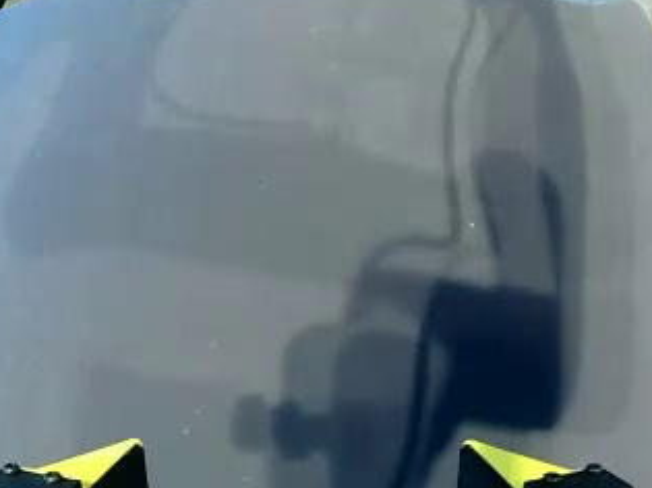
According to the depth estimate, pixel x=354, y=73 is 384 millimetres from the camera.
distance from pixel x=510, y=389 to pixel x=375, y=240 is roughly 156 millimetres
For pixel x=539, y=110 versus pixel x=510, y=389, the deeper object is pixel x=539, y=110.
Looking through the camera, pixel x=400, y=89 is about 376 millimetres away.
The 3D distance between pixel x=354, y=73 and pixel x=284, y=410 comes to 297 millimetres.
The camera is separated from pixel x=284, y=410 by 305 millimetres.
